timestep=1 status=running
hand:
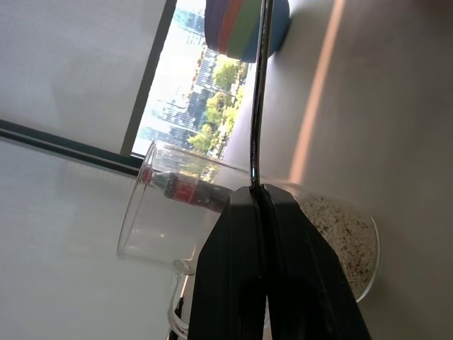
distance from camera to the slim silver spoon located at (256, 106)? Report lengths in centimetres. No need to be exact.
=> 9
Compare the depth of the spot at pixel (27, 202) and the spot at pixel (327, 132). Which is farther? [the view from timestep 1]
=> spot at pixel (27, 202)
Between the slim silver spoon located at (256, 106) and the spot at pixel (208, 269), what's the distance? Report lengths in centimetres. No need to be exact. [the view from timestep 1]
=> 5
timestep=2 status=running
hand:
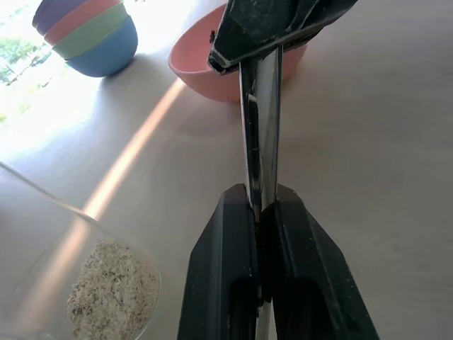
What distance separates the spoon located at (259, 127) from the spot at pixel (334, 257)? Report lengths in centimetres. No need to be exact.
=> 4
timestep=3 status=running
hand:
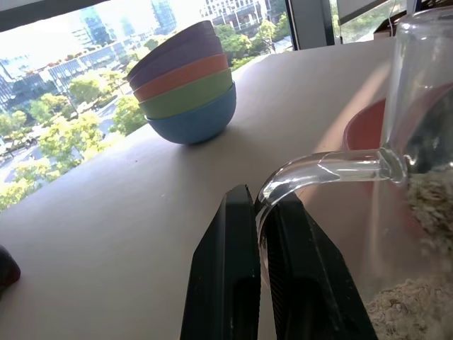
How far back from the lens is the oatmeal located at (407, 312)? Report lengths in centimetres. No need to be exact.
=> 10
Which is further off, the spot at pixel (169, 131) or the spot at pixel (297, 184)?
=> spot at pixel (169, 131)
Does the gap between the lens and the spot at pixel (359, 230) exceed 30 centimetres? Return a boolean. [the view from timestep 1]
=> false
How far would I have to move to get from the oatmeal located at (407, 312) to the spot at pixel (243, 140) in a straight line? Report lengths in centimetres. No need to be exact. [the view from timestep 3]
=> 27
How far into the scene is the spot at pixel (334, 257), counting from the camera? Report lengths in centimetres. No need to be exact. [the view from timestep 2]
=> 6
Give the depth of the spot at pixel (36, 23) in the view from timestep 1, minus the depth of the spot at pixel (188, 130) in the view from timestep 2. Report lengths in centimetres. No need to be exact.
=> 41
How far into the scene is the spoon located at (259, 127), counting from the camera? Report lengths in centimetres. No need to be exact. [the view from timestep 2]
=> 7
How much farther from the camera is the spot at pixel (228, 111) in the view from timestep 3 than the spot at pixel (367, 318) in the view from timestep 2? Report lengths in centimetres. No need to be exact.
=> 30
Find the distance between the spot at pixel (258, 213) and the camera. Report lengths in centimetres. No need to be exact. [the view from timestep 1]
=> 8
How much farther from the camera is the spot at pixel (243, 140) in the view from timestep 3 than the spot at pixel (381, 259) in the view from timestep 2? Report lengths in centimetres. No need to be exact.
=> 22
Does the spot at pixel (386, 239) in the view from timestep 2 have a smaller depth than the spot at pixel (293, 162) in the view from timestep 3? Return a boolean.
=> false
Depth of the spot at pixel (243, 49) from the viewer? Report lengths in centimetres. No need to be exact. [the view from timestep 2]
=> 7
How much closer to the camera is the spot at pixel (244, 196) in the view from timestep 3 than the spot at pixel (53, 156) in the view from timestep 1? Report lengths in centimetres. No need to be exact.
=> 66
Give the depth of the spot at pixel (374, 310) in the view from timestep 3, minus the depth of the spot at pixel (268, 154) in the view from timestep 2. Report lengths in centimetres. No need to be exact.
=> 3
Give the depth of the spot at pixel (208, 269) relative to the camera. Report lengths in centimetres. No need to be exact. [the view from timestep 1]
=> 6
